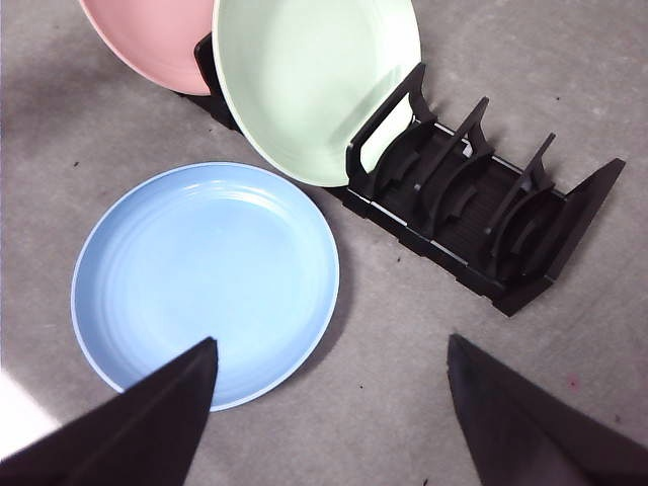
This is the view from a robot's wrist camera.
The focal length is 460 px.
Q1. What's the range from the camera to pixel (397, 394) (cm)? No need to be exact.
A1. 34 centimetres

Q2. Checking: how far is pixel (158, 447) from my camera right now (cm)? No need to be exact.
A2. 9 centimetres

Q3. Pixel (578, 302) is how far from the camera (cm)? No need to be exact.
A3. 37 centimetres

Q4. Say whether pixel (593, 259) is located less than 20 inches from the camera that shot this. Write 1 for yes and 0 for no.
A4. 1

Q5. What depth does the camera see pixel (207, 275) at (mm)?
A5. 365 millimetres

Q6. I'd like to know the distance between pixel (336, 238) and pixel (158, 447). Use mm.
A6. 305 millimetres

